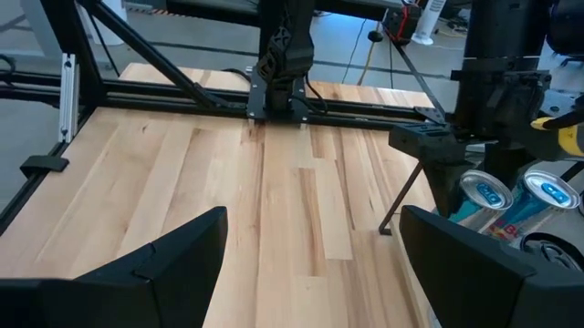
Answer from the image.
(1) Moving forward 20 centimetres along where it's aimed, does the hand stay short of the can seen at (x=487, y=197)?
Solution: no
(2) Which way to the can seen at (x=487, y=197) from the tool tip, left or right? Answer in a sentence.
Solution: Measured against the claw, the can seen at (x=487, y=197) lies right.
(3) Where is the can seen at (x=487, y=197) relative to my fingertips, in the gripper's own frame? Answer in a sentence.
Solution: The TCP reaches the can seen at (x=487, y=197) after a tool-frame translation of 18.6 centimetres to the right, 7.6 centimetres down and 16.7 centimetres forward.
